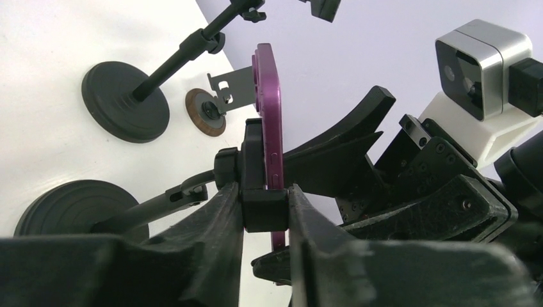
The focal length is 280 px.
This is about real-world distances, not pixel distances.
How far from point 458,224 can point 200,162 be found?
1.234ft

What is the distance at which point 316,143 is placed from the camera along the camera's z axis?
0.691ft

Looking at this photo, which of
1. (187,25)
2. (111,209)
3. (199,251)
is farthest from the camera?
(187,25)

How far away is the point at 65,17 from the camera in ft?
1.10

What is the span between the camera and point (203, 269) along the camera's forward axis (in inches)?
2.55

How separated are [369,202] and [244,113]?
1.527 ft

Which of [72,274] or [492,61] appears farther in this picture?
[492,61]

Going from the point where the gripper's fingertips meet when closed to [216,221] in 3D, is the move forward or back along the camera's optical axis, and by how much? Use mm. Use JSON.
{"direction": "back", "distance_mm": 59}

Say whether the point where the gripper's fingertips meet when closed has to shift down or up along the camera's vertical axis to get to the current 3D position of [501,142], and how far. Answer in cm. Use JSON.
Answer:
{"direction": "up", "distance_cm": 2.4}

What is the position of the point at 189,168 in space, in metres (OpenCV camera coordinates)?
(-0.129, 0.018, 0.416)

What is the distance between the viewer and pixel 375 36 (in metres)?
0.59

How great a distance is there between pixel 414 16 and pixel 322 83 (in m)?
0.23

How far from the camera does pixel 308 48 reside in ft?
2.09

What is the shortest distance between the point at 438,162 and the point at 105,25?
0.44 meters

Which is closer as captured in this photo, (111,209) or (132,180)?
(111,209)

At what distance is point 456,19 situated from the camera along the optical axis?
542 mm

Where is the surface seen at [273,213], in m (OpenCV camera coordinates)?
(-0.001, 0.027, 0.133)

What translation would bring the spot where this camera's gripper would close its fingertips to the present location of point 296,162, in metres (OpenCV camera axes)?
(0.020, -0.013, 0.056)

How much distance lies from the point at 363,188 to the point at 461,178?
87mm

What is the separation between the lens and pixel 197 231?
8.2cm

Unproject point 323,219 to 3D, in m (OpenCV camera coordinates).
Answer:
(0.016, 0.021, 0.094)

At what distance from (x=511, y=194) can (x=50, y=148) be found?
1.267 feet

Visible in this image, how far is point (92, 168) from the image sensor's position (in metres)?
0.29

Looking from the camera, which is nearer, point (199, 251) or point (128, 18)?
point (199, 251)

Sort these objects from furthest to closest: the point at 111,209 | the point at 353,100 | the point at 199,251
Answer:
the point at 353,100 → the point at 111,209 → the point at 199,251

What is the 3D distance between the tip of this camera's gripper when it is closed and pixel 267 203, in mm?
21

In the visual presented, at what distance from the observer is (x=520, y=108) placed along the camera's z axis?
5.45 inches
